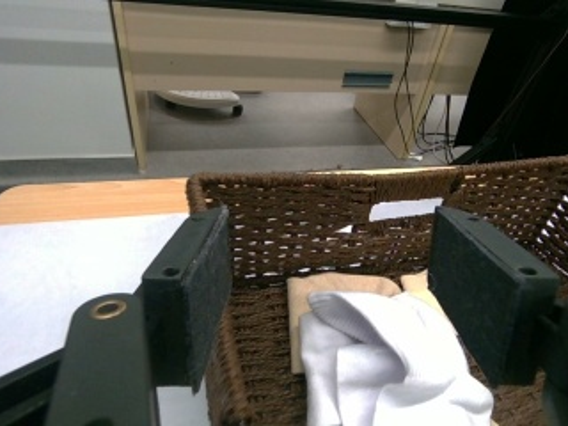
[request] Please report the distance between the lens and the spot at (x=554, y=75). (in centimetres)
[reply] 129.2 centimetres.
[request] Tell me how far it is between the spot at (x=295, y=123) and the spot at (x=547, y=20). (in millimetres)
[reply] 1133 millimetres.
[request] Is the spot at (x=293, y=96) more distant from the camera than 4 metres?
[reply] No.
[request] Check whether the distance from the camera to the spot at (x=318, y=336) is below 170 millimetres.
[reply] No.
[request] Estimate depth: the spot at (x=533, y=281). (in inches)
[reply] 2.7 inches.
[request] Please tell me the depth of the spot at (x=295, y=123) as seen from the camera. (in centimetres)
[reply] 201.0 centimetres.
